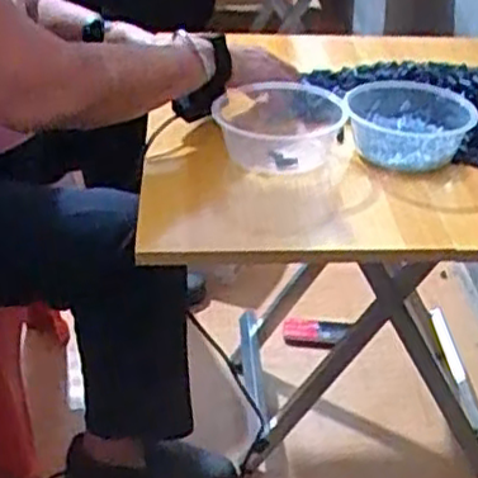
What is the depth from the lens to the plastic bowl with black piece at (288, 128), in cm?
93.9
